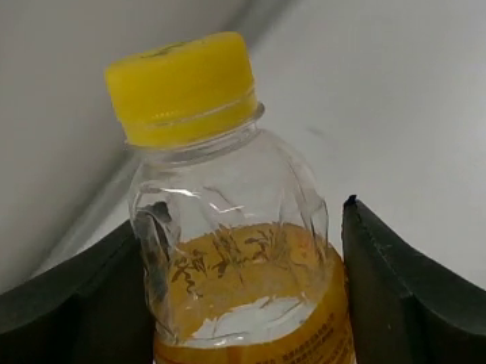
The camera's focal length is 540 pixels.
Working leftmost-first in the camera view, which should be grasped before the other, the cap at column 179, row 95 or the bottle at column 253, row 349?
the cap
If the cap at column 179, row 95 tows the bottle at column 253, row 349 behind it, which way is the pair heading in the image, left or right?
left
